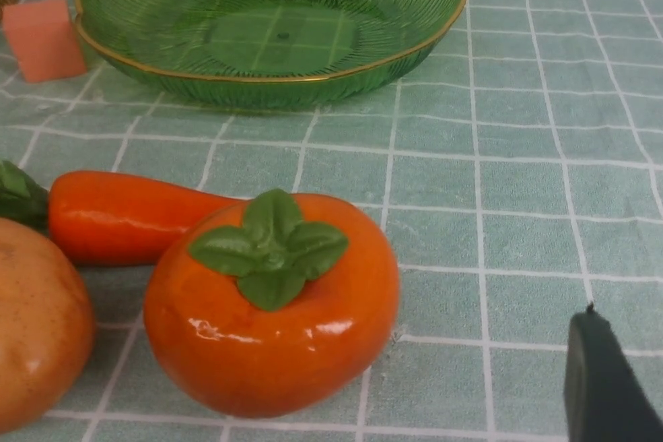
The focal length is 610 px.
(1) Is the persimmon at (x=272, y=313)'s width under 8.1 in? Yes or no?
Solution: Yes.
